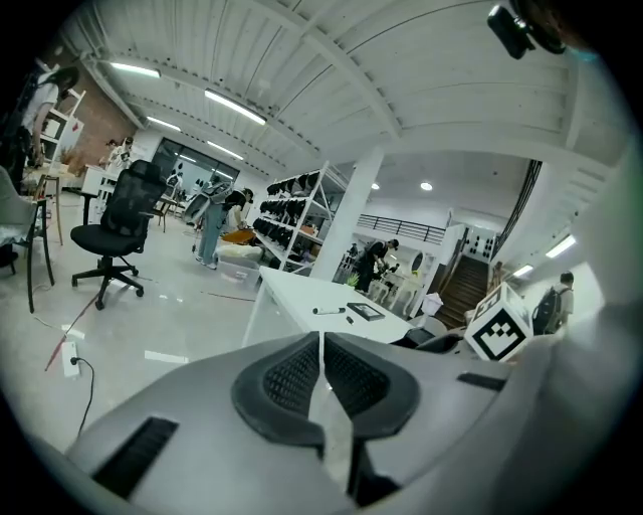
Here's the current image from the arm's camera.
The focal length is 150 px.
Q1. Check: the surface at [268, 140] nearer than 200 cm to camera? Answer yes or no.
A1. No

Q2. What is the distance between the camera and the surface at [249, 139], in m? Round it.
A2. The depth is 3.55 m.

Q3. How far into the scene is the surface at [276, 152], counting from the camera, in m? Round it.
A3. 3.92 m from the camera.

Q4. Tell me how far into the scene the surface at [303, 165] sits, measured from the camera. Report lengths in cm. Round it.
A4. About 394 cm.

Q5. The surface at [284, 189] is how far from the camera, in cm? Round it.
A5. It's 259 cm away.

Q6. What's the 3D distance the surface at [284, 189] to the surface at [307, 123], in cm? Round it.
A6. Just about 139 cm.

